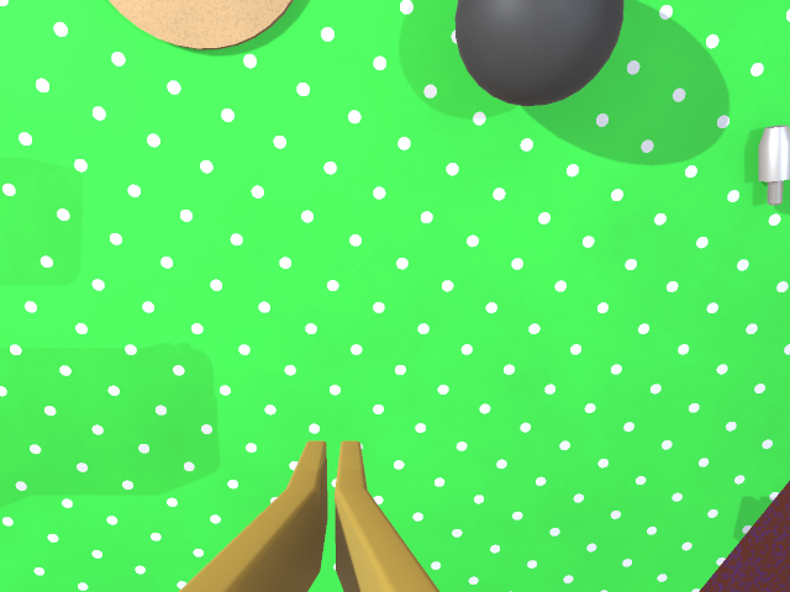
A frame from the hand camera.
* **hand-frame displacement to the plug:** 172 millimeters right / 62 millimeters up / 126 millimeters forward
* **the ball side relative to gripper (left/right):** right
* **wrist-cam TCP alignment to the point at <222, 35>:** 50 millimeters left / 109 millimeters up
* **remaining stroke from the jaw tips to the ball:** 82 millimeters
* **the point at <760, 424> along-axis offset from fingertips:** 137 millimeters
